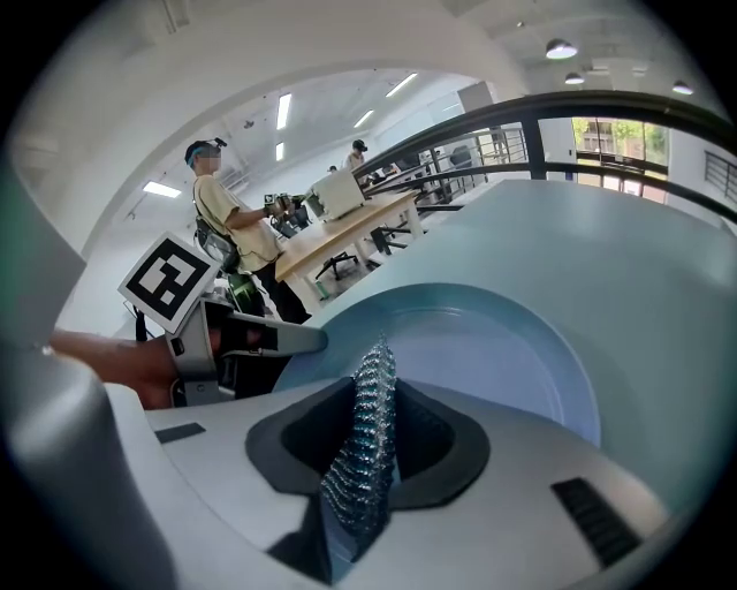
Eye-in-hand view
The depth of point (358, 263) is 2.4 metres.
From where the picture was taken, point (344, 269) is about 2.4 metres away.
The image puts point (351, 256) at a depth of 2.5 metres.
Depth comparison of point (417, 157) and point (343, 233): the farther is point (417, 157).
